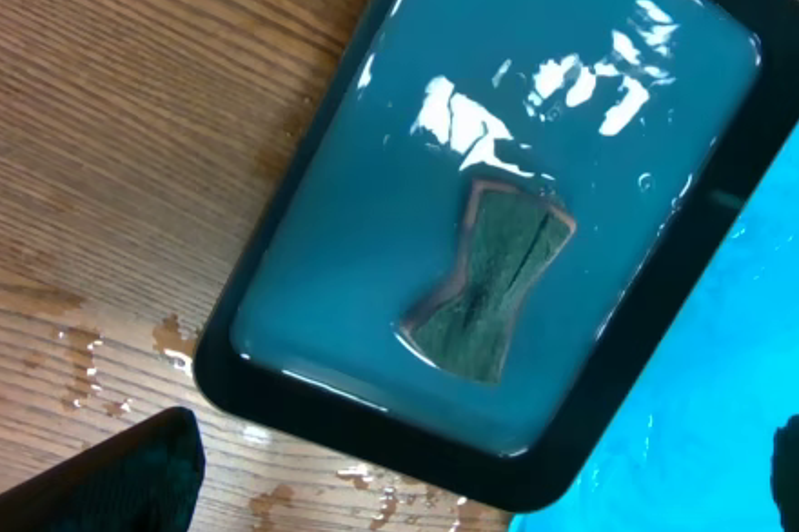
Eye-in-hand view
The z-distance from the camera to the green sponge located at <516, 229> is 26.4 cm.
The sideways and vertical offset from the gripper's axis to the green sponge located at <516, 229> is 1.3 cm right and 4.3 cm down.
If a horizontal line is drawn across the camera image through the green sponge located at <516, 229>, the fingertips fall below it.
